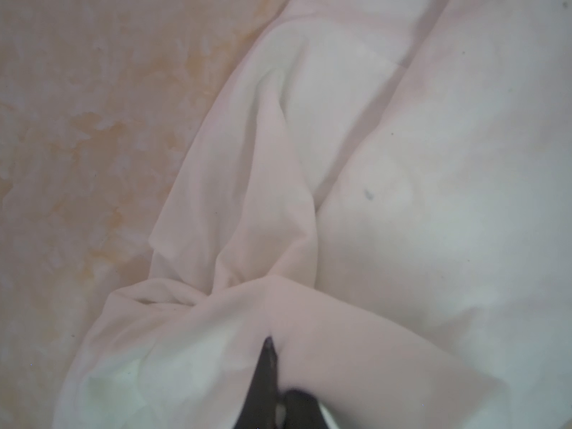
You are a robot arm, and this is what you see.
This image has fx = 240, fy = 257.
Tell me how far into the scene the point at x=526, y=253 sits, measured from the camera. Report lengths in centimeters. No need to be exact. approx. 12 cm
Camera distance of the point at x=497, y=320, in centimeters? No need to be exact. approx. 12 cm
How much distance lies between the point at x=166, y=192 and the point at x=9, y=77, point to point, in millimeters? approx. 162 mm
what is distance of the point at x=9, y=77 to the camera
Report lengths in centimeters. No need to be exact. approx. 19 cm
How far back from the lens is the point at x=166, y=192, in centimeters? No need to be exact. approx. 18 cm
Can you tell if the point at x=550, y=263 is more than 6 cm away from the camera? yes
